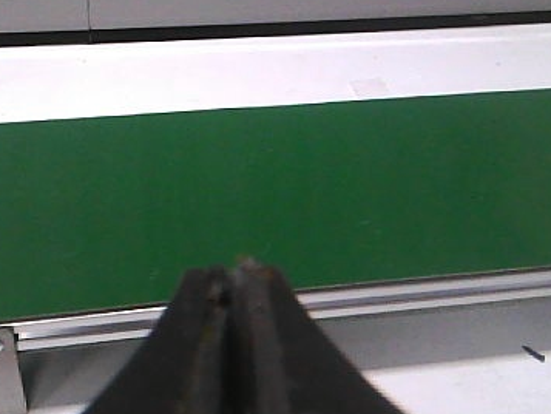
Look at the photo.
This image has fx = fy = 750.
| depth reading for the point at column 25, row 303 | 35 centimetres |
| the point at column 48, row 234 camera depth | 39 centimetres |
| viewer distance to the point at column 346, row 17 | 68 centimetres |
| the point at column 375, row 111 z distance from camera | 49 centimetres |
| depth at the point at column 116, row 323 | 36 centimetres |
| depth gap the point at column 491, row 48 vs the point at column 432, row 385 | 26 centimetres |
